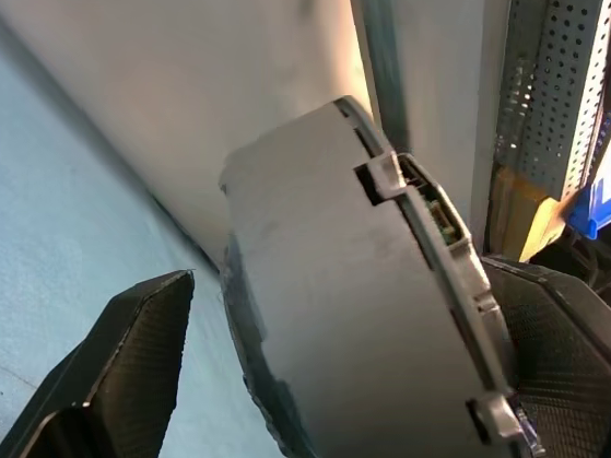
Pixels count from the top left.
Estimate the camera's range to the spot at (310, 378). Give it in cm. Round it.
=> 7 centimeters
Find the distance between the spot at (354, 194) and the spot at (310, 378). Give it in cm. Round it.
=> 3 centimeters
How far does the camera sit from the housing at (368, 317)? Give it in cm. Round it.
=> 7 centimeters
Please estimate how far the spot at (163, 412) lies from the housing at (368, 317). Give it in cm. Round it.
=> 5 centimeters
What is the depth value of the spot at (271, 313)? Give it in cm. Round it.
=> 8 centimeters
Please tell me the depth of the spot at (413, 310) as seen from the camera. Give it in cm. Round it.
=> 7 centimeters
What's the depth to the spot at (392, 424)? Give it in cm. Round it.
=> 7 centimeters
